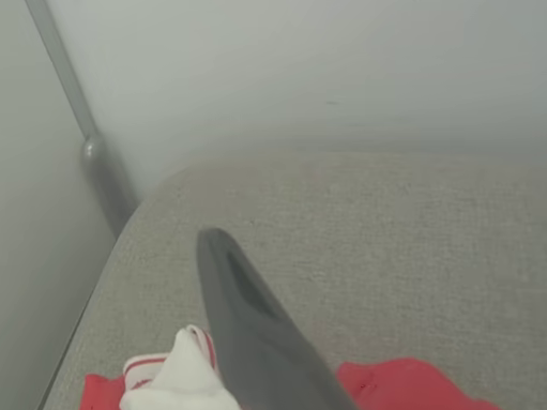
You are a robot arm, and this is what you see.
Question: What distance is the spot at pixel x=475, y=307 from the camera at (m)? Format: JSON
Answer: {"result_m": 0.320}

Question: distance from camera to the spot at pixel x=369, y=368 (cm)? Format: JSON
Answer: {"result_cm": 26.6}

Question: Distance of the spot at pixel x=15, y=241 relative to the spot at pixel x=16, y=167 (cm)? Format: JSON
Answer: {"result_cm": 7.5}

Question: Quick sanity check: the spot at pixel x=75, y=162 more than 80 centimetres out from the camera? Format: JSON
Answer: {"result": false}

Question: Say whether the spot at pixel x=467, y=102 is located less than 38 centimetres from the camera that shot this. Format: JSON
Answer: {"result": false}

